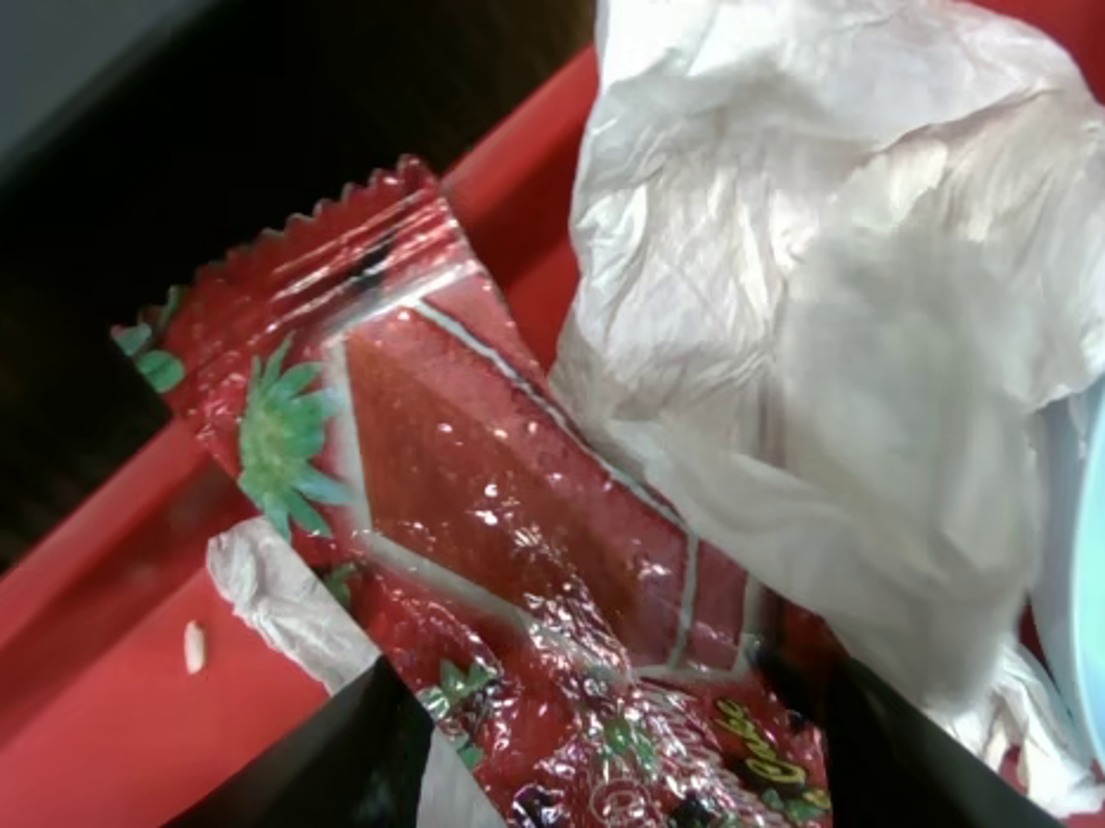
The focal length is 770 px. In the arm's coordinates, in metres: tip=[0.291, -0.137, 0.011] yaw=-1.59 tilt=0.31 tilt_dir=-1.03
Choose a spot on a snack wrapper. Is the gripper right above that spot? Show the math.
Snack wrapper: pixel (573, 630)
Where the gripper would land: (619, 699)
Gap right in the picture: about -0.007 m
Gap up in the picture: about 0.014 m
Picture right, in the arm's axes = (cos(yaw), sin(yaw)) = (cos(-1.59), sin(-1.59)) = (-0.019, -1.000)
Picture up, in the arm's axes = (-sin(yaw), cos(yaw)) = (1.000, -0.019)
Move = gap right * picture right + gap up * picture up = -0.007 * (-0.019, -1.000) + 0.014 * (1.000, -0.019) = (0.014, 0.007) m
Goal = tip + move = (0.291, -0.137) + (0.014, 0.007) = (0.305, -0.130) m
Distance to move = sqrt(0.014^2 + 0.007^2) = 0.016 m
Lined up (within 0.02 m)? 0.016 < 0.02, so yes
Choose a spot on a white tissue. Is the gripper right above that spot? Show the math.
White tissue: pixel (879, 244)
Where the gripper would land: (619, 699)
Gap right in the picture: about 0.029 m
Gap up in the picture: about 0.055 m
Picture right, in the arm's axes = (cos(yaw), sin(yaw)) = (cos(-1.59), sin(-1.59)) = (-0.019, -1.000)
Picture up, in the arm's axes = (-sin(yaw), cos(yaw)) = (1.000, -0.019)
Move = gap right * picture right + gap up * picture up = 0.029 * (-0.019, -1.000) + 0.055 * (1.000, -0.019) = (0.054, -0.030) m
Goal = tip + move = (0.291, -0.137) + (0.054, -0.030) = (0.345, -0.167) m
Distance to move = sqrt(0.054^2 + (-0.030)^2) = 0.062 m
Lined up (within 0.02 m)? 0.062 >= 0.02, so no
